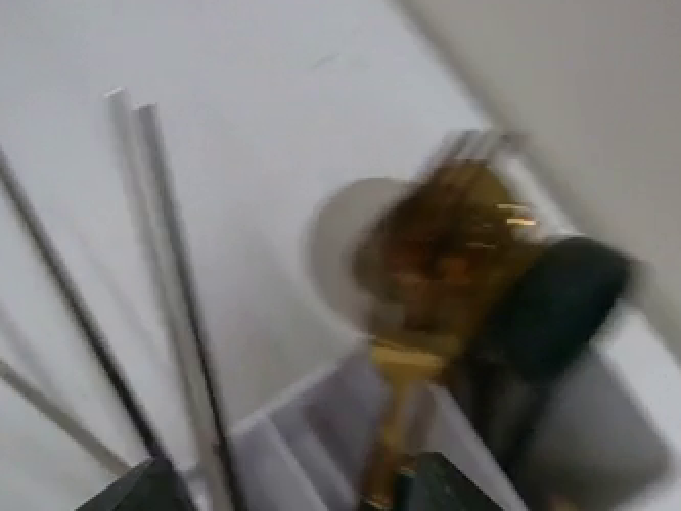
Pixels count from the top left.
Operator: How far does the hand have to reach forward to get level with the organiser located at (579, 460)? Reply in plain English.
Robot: It's 8.0 cm.
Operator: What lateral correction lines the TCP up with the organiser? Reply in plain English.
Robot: Best guess: 9.8 cm to the right.
